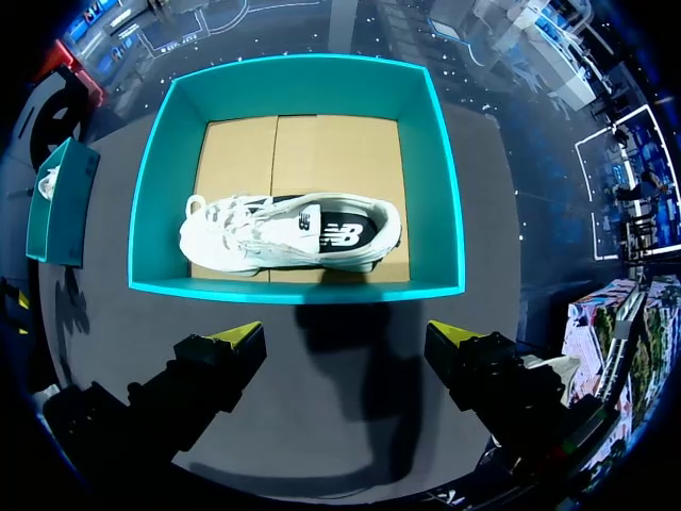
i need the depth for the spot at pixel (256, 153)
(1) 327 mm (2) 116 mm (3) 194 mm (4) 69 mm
1
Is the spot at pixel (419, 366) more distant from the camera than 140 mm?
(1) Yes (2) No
1
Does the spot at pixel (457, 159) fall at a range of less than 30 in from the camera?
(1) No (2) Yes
2
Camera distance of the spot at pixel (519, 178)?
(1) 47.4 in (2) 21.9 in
1
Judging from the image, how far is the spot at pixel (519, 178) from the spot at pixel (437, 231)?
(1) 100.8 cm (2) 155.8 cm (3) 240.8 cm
2
